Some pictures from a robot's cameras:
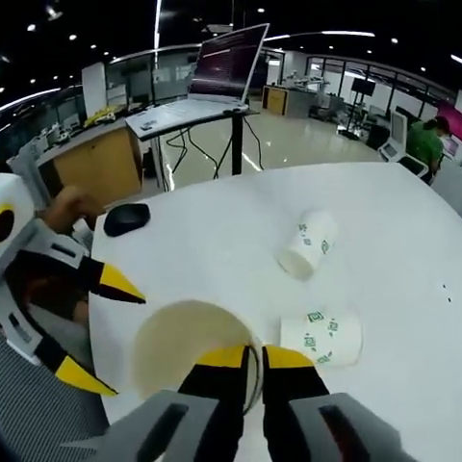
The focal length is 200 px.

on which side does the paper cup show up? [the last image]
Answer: Right.
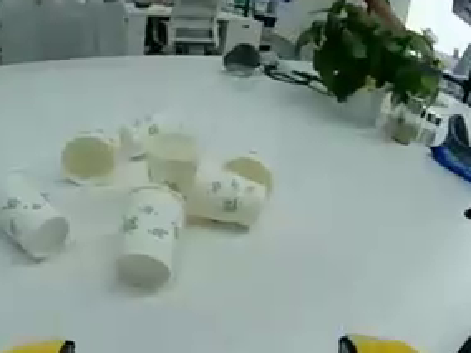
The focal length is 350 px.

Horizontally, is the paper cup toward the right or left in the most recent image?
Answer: Left.
